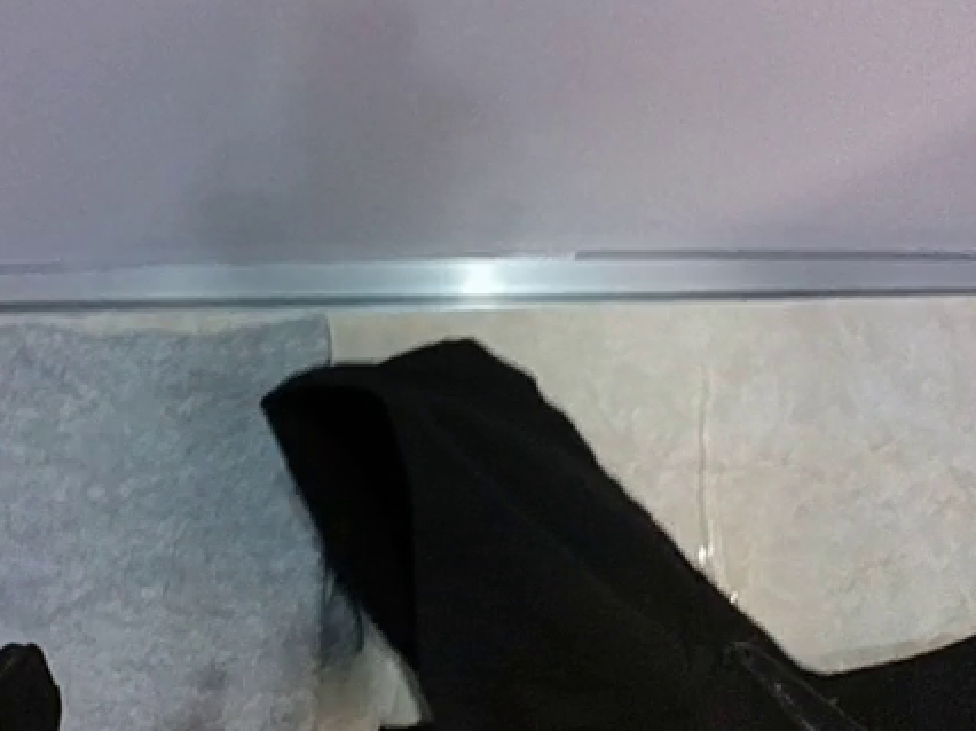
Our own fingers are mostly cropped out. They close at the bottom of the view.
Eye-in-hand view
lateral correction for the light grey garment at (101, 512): Left
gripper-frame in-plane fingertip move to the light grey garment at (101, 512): Left by 13 cm; down by 14 cm
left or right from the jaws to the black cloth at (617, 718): Right
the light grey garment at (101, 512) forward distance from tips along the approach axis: 20 cm
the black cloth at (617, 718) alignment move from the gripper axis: Right by 10 cm; down by 20 cm
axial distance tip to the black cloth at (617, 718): 13 cm
